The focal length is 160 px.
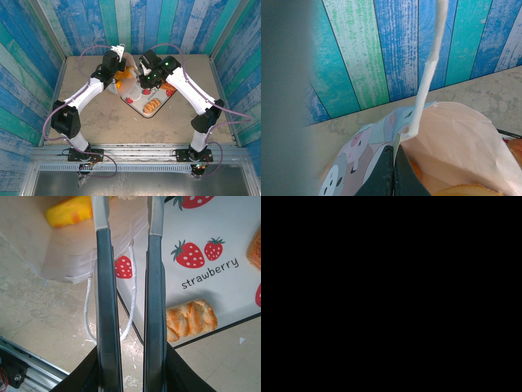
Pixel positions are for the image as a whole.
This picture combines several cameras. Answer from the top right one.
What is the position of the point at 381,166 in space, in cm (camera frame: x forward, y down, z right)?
(6.7, 2.9, -0.4)

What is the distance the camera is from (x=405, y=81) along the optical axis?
1.558 ft

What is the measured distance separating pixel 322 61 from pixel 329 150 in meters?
0.22

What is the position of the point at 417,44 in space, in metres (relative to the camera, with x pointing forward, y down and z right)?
(0.405, -0.136, 0.065)

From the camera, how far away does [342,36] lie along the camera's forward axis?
343mm

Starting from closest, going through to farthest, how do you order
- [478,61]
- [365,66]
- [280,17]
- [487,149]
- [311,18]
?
[487,149] → [280,17] → [311,18] → [365,66] → [478,61]

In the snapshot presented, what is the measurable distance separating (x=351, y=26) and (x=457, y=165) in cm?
32.0

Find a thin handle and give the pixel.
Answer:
(428, 73)

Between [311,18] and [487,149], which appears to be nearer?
[487,149]

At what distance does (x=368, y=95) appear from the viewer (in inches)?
18.51

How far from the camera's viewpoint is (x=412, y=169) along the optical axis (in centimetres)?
6.6

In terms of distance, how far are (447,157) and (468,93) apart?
376mm

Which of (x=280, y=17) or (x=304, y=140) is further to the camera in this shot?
(x=304, y=140)

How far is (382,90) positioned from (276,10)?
29.2cm

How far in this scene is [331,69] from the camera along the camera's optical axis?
385 mm

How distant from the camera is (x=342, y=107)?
472 mm

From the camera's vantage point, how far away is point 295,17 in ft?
0.91

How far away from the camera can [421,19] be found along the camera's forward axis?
36.3cm
